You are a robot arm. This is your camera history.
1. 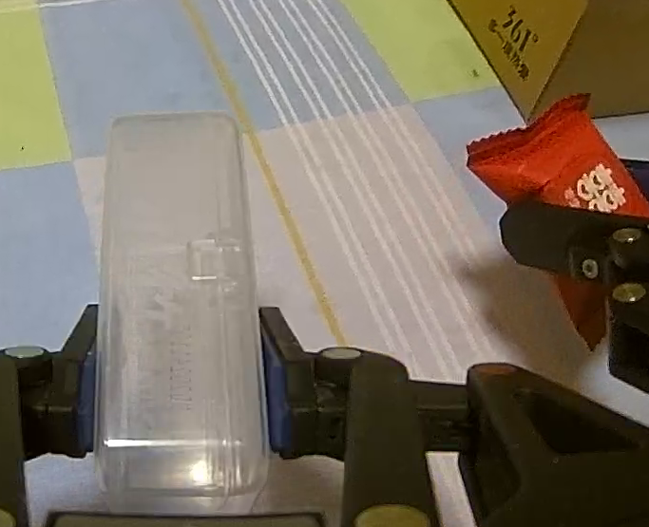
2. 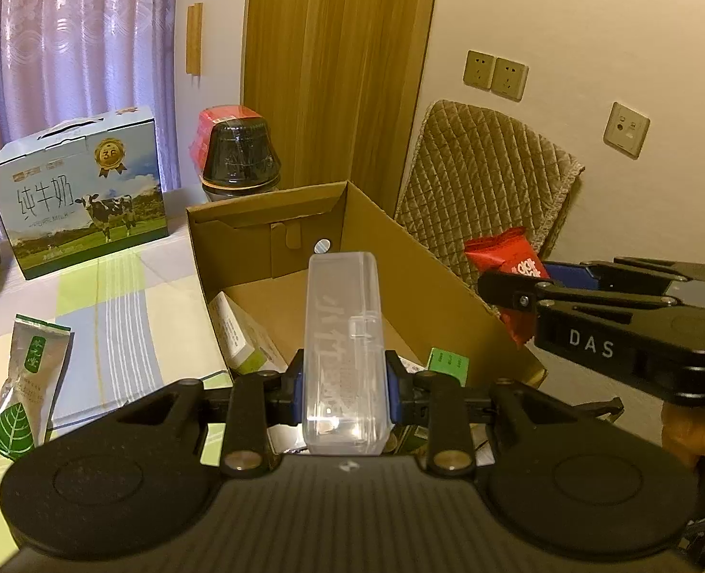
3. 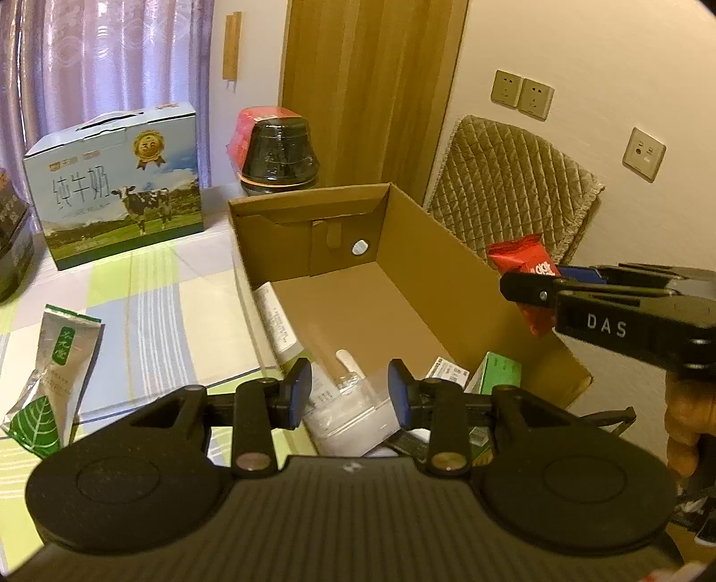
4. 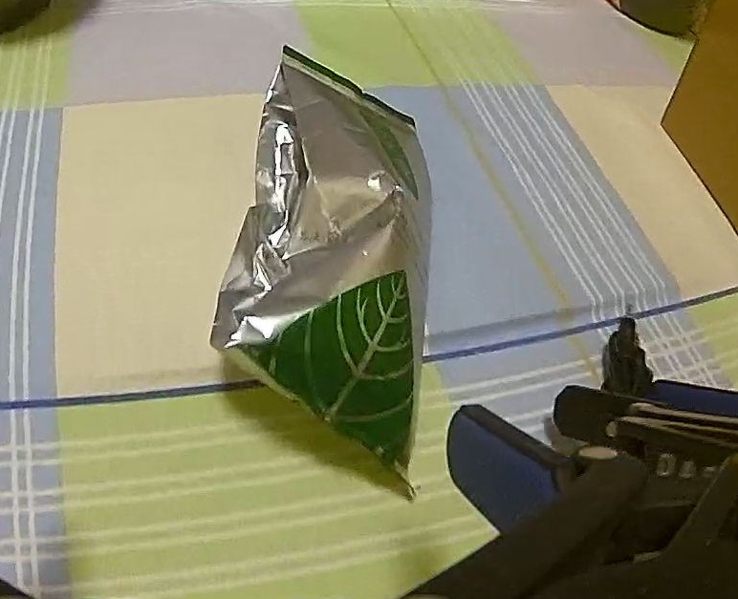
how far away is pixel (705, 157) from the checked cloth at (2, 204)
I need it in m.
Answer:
0.39
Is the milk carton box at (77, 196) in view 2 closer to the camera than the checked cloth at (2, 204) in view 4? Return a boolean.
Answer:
False
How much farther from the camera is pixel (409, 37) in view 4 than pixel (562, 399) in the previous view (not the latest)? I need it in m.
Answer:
0.21
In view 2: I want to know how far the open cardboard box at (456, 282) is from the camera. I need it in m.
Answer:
0.32
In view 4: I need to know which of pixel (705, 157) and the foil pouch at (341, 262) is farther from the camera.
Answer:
pixel (705, 157)
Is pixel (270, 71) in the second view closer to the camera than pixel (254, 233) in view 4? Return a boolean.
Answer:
False
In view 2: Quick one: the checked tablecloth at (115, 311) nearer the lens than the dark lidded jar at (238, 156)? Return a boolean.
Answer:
True
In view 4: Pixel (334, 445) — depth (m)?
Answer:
0.25
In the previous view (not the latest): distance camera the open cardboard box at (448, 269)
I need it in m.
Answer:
0.36
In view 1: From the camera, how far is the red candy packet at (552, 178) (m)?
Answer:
0.20
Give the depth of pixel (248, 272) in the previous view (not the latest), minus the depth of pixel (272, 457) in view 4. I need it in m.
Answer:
0.17
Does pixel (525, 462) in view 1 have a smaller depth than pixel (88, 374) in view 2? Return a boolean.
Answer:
True
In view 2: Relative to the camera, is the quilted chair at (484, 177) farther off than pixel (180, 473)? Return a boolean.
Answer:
True
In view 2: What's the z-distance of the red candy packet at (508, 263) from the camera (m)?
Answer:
0.19
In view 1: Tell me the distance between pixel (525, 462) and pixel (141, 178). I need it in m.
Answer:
0.09
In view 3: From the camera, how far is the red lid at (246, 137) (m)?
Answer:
0.46
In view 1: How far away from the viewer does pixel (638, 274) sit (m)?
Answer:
0.15
